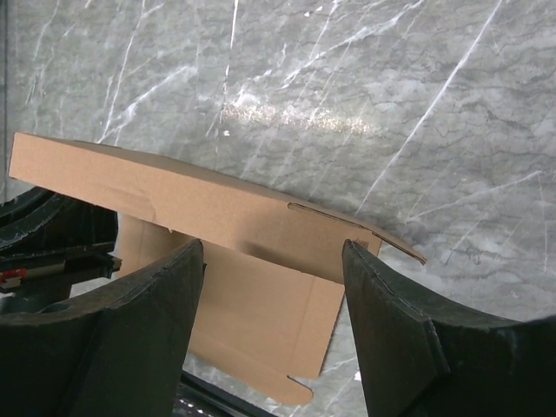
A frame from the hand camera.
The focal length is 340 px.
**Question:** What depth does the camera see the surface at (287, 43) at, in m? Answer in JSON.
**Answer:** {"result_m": 0.286}

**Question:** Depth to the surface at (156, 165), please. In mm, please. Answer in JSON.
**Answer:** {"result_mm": 202}

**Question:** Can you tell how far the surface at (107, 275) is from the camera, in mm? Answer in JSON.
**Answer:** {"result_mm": 280}

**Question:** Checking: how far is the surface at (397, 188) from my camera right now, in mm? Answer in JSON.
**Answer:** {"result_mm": 263}

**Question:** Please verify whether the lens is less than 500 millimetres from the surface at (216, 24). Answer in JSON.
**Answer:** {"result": true}

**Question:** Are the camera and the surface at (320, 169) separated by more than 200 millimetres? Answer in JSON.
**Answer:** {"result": true}

